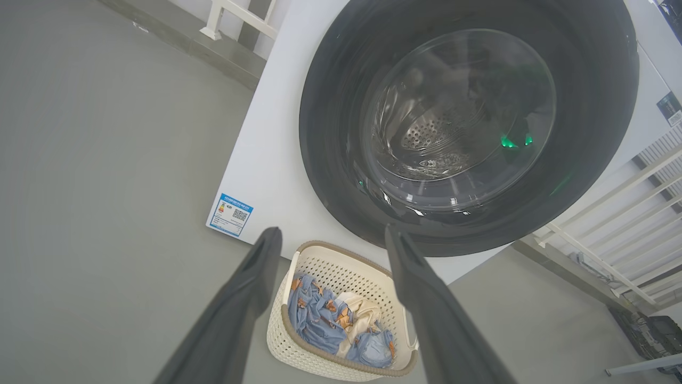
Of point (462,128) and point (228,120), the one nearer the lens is point (462,128).
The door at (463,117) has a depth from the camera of 44 cm.
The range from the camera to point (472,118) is 43 cm.
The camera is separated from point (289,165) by 44 cm.
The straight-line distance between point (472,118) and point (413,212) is 19 cm.
